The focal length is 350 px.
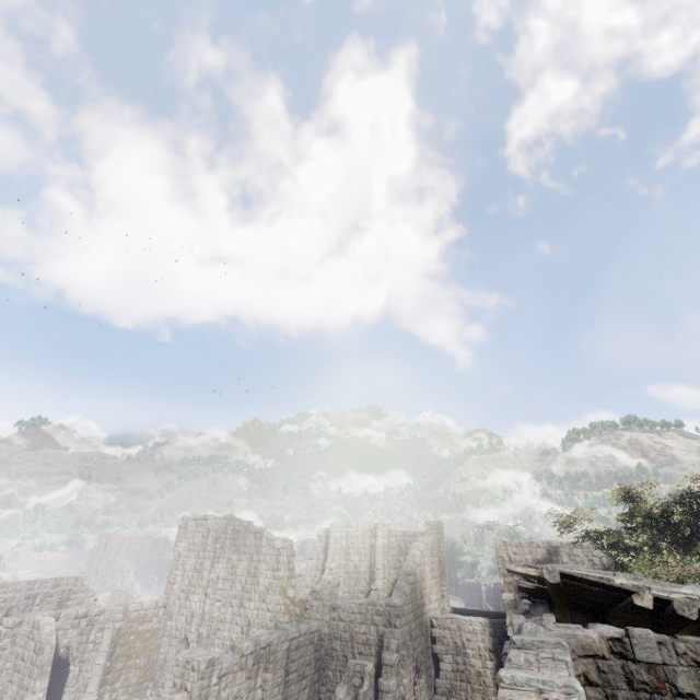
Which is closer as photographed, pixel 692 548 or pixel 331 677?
pixel 692 548

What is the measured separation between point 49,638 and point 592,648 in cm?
2696

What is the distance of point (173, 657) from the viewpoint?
25.9m

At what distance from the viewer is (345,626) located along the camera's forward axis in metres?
21.4

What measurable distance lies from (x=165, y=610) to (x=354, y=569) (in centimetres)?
1543

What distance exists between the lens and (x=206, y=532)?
29.5m

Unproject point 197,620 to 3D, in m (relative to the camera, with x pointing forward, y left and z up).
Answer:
(26.28, 11.46, -20.33)

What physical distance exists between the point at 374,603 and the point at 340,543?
1241 centimetres

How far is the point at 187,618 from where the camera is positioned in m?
26.8

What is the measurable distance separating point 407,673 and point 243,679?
883 cm

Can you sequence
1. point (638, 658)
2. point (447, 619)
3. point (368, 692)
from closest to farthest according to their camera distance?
point (638, 658) → point (368, 692) → point (447, 619)

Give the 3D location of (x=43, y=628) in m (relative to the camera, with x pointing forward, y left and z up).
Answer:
(19.62, 17.20, -15.61)

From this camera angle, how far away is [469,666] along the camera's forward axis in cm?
2206

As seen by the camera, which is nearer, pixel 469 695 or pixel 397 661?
pixel 397 661

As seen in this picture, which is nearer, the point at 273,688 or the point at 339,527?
the point at 273,688

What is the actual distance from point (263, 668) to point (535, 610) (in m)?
14.9

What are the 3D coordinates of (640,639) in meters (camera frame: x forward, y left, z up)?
(6.32, -5.24, -5.22)

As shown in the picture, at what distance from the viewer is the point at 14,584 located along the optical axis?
98.7 ft

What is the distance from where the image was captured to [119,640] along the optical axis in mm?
24188

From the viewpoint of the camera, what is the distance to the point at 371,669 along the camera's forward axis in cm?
1583

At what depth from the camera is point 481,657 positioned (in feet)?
72.2

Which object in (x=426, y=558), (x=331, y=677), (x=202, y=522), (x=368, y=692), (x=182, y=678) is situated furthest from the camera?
(x=202, y=522)

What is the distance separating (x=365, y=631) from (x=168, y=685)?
1651cm
